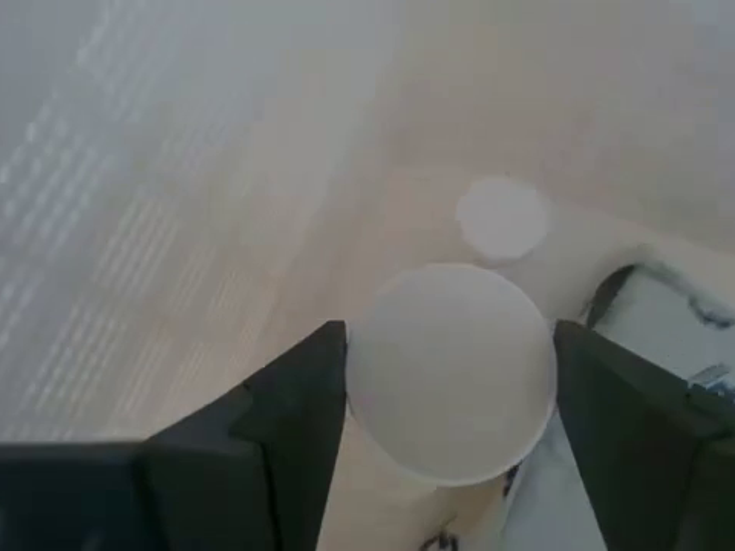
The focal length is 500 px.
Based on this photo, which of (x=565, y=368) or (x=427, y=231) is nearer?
(x=565, y=368)

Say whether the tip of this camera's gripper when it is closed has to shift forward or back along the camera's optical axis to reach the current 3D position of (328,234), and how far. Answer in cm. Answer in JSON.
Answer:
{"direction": "forward", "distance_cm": 16.1}

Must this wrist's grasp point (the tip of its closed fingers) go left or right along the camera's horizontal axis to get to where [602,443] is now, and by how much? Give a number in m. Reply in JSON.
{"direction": "right", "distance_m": 0.021}

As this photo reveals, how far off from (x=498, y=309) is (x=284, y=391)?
0.043 meters

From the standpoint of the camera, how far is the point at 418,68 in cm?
29.7

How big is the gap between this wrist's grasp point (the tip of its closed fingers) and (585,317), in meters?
0.160

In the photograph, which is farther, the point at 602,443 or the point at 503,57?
the point at 503,57

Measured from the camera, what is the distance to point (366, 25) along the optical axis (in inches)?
12.11

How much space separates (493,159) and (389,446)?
218 millimetres

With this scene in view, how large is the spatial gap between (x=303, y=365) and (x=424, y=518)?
6.80 inches

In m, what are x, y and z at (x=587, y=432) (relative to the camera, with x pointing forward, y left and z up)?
(0.083, -0.038, -0.027)

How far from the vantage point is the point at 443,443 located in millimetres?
91

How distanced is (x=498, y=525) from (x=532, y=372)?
15.4cm

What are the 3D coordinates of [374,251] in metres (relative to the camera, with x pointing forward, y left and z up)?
(0.264, -0.004, 0.013)

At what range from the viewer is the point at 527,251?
258 millimetres

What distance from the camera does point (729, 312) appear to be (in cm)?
23.3

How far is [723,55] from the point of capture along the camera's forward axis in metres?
0.284

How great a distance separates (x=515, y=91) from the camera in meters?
0.287

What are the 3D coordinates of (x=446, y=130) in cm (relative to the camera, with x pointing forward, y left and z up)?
(28.3, -4.6, 8.3)

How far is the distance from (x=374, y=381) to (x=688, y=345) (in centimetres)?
20.3

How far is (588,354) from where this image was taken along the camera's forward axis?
0.274 ft

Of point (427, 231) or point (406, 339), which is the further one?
point (427, 231)

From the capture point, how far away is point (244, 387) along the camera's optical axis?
75mm

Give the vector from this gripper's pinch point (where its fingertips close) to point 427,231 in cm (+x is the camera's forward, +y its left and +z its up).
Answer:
(15.7, -1.5, 4.2)

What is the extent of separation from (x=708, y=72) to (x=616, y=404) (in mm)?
300
